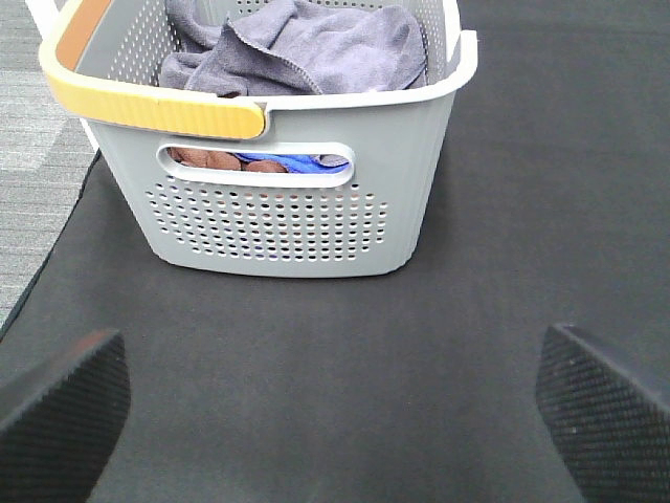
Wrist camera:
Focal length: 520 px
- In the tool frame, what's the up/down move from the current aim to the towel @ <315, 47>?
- I'd say 0.058 m up.
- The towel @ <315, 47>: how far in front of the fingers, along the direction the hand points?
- 0.441 m forward.
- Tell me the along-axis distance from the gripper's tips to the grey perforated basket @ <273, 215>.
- It's 0.236 m.
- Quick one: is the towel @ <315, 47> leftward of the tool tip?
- Yep.
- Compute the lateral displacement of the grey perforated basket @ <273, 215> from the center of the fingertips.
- Estimate: 0.038 m to the left.
